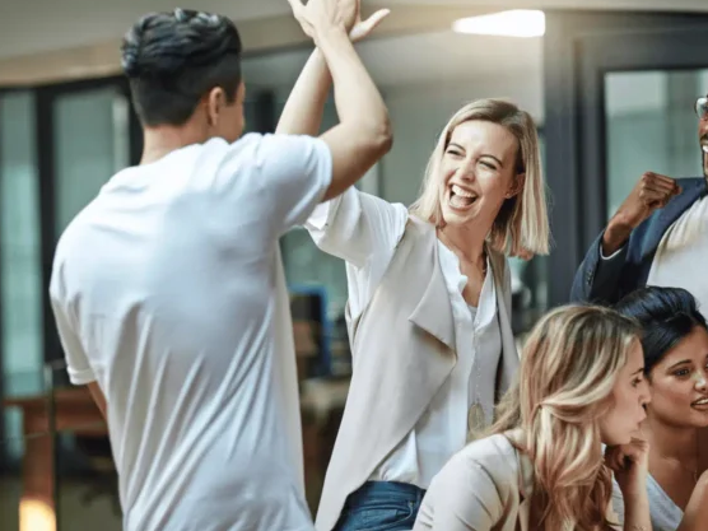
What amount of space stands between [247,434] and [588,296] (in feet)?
5.92

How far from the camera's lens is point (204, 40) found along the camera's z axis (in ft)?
7.04

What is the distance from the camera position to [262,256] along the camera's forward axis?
2080 mm

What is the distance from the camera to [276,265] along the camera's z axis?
214 cm

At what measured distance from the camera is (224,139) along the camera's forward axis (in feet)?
7.10

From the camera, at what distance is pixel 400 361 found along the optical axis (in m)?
3.06

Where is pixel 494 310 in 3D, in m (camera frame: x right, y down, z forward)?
(0.34, 0.11, 3.16)

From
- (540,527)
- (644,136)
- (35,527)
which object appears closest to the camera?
(540,527)

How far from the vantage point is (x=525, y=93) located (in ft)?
12.7

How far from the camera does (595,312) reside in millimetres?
2653

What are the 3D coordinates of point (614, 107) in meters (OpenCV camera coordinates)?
(0.74, -0.45, 3.75)

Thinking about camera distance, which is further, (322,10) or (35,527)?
(35,527)

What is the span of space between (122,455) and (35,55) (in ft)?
7.93

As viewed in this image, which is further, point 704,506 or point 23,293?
point 23,293

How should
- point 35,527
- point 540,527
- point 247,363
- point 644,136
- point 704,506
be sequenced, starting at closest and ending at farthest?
point 247,363 < point 540,527 < point 704,506 < point 644,136 < point 35,527

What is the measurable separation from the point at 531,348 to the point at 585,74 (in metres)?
1.39

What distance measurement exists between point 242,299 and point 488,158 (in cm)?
126

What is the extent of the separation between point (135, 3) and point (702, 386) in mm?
2199

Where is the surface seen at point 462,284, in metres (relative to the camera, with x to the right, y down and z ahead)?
(0.26, 0.04, 3.12)

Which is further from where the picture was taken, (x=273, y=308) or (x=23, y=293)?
(x=23, y=293)

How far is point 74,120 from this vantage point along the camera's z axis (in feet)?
14.3

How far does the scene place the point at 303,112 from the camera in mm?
2456

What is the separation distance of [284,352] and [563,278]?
5.91 ft
